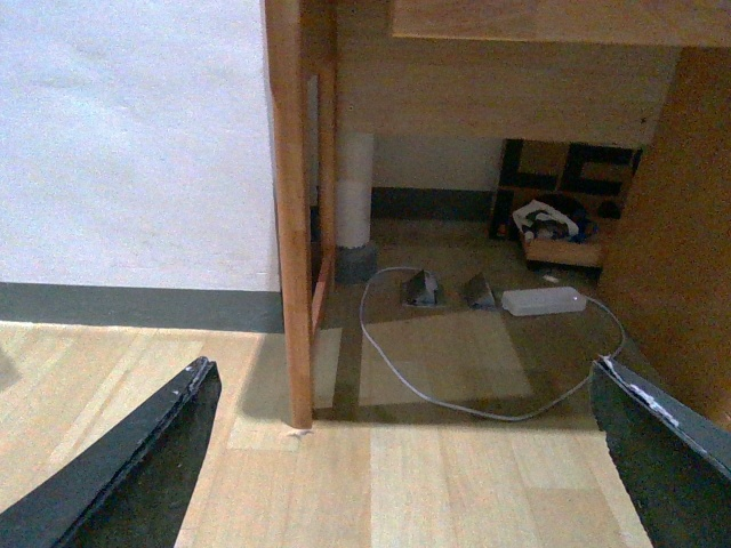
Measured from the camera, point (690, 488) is 7.3 centimetres away.
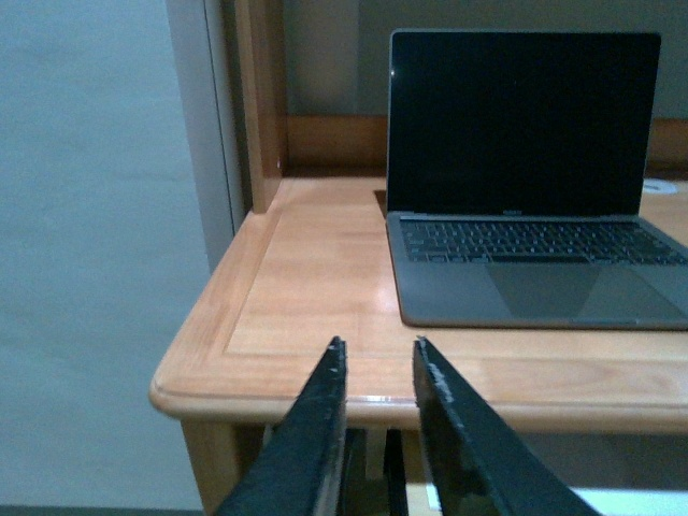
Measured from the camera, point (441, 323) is 33.0 centimetres away.
